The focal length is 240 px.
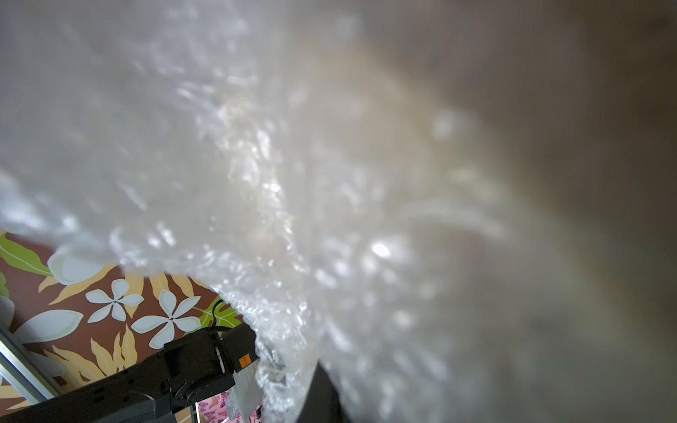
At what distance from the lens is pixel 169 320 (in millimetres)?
613

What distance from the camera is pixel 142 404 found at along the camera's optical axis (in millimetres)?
302

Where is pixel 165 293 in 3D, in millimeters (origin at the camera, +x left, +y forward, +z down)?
(428, 593, 192)

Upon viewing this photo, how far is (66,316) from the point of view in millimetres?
490

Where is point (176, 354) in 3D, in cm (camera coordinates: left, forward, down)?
(24.6, 36.4, 20.5)

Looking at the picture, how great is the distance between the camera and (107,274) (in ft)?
1.687

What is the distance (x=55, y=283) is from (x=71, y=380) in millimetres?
224

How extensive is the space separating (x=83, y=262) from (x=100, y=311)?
0.113 metres

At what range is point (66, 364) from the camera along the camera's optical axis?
1.671 ft

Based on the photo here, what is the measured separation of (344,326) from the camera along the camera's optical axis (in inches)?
2.64

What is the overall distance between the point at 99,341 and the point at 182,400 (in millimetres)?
386

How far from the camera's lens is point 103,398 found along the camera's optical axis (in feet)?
0.977

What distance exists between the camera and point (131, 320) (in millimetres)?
561

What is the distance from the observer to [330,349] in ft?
0.235

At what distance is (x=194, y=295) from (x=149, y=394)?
0.351 meters

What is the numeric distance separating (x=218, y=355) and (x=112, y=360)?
1.294 ft

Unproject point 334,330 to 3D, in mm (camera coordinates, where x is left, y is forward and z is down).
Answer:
(1, 70, 33)
